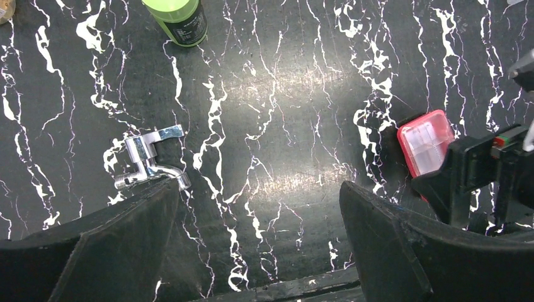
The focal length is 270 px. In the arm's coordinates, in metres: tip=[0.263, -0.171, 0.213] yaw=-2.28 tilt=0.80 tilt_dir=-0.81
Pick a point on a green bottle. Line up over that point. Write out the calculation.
Green bottle: pixel (179, 14)
Spot straight below the gripper: (243, 153)
Offset right in the picture ≈ -0.060 m
Offset up in the picture ≈ 0.129 m
Picture right, in the arm's axes = (cos(yaw), sin(yaw)) = (cos(-2.28), sin(-2.28)) = (-0.651, -0.759)
Picture up, in the arm's axes = (-sin(yaw), cos(yaw)) = (0.759, -0.651)
Move = offset right × picture right + offset up × picture up = -0.060 × (-0.651, -0.759) + 0.129 × (0.759, -0.651) = (0.137, -0.038) m
Target = tip + move = (0.263, -0.171) + (0.137, -0.038) = (0.400, -0.209) m
Distance to move = √(0.137² + (-0.038)²) = 0.142 m
Lined up to begin with (within 0.02 m)? 0.142 ≥ 0.02, so no
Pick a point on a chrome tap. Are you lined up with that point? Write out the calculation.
Chrome tap: pixel (150, 171)
Spot straight below the gripper: (243, 153)
Offset right in the picture ≈ -0.111 m
Offset up in the picture ≈ -0.019 m
Picture right, in the arm's axes = (cos(yaw), sin(yaw)) = (cos(-2.28), sin(-2.28)) = (-0.651, -0.759)
Picture up, in the arm's axes = (-sin(yaw), cos(yaw)) = (0.759, -0.651)
Move = offset right × picture right + offset up × picture up = -0.111 × (-0.651, -0.759) + (-0.019) × (0.759, -0.651) = (0.058, 0.097) m
Target = tip + move = (0.263, -0.171) + (0.058, 0.097) = (0.321, -0.074) m
Distance to move = √(0.058² + 0.097²) = 0.113 m
Lined up (within 0.02 m)? 0.113 ≥ 0.02, so no
